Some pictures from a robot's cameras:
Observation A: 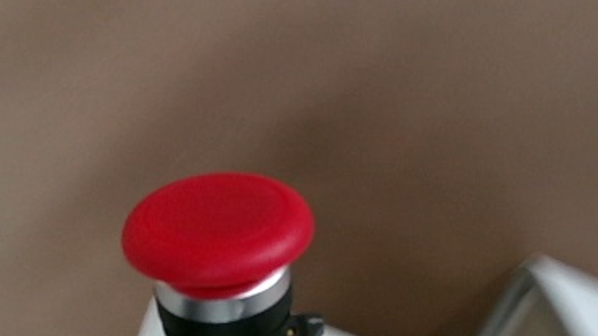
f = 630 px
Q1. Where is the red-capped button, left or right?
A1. left

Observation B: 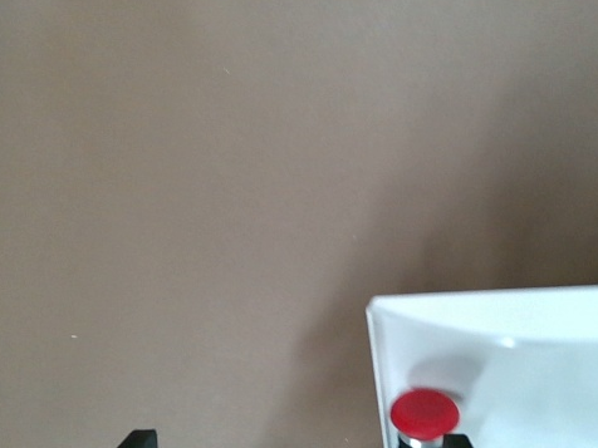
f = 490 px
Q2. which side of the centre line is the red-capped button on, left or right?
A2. right

